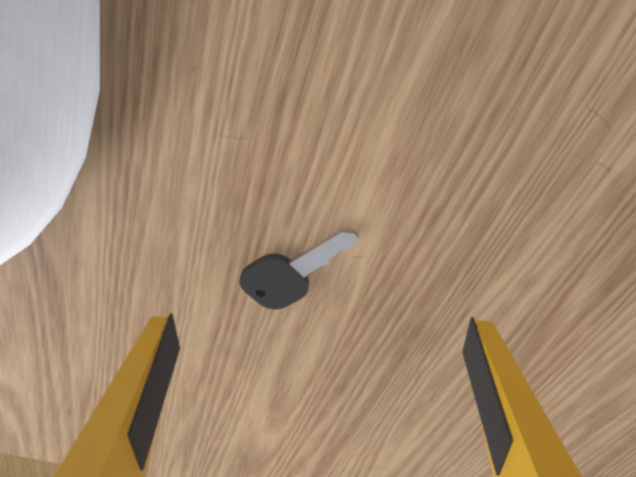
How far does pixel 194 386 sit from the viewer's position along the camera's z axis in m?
0.239

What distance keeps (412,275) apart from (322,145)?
6.2 cm

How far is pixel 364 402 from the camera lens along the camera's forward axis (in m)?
0.239

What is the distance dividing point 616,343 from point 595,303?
0.027 meters

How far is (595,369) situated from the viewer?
0.215 metres

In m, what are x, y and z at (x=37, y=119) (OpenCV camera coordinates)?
(-0.076, -0.032, 0.140)

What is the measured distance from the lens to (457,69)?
0.141 m

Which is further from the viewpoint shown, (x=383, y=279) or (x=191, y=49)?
(x=383, y=279)

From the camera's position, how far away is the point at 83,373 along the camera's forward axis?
23.8 cm

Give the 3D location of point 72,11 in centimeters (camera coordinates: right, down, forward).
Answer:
(-5.6, -5.2, 12.0)

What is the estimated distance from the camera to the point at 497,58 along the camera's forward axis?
0.453 feet

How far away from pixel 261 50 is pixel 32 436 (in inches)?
9.82

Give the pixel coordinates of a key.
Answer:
(291, 273)

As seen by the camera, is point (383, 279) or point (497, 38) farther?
point (383, 279)

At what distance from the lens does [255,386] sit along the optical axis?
0.774 feet

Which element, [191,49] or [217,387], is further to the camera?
[217,387]

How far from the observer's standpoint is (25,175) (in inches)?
5.95

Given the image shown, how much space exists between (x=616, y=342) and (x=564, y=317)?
0.027 m
